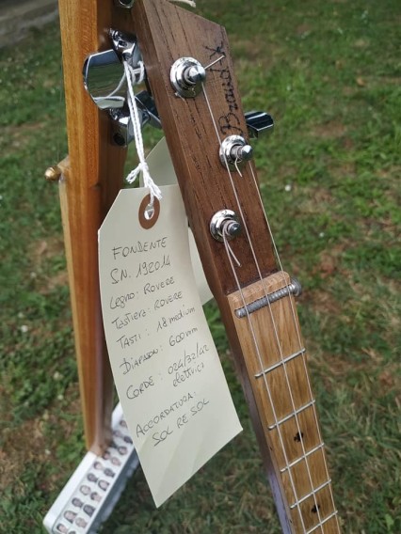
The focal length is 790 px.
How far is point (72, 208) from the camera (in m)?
0.368
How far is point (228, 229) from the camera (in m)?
0.324
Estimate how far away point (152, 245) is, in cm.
33.7
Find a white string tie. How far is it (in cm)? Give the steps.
Location: (136, 128)
Edges: (127, 62), (150, 205)
Size in the image = sqrt((150 - 127)**2 + (205 - 62)**2) = 145 px
True size ~ 5.8 cm
Depth = focal length * true size / size in the image = 790 * 5.8 / 145 = 31.6 cm
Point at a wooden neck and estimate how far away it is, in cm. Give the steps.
Location: (286, 403)
Edges: (256, 283), (316, 531)
Size in the image = sqrt((316 - 256)**2 + (531 - 283)**2) = 255 px
True size ~ 11.7 cm
Depth = focal length * true size / size in the image = 790 * 11.7 / 255 = 36.2 cm
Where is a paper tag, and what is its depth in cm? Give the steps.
Location: (161, 340)
Edges: (133, 191), (184, 481)
Size in the image = sqrt((184 - 133)**2 + (481 - 191)**2) = 294 px
True size ~ 13.2 cm
Depth = focal length * true size / size in the image = 790 * 13.2 / 294 = 35.5 cm
